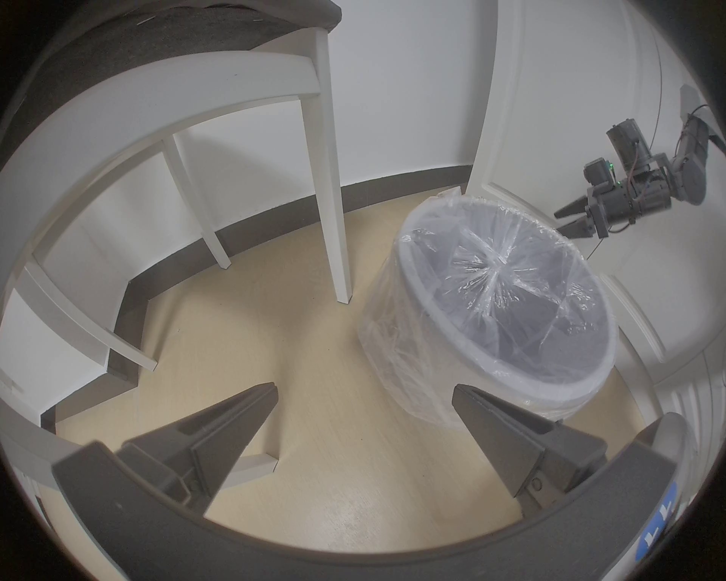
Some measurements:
deeper of point (x=250, y=165) and point (x=234, y=146)	point (x=250, y=165)
point (x=218, y=336) camera distance	36.1 cm
camera-to-point (x=194, y=322) distance	38.0 cm
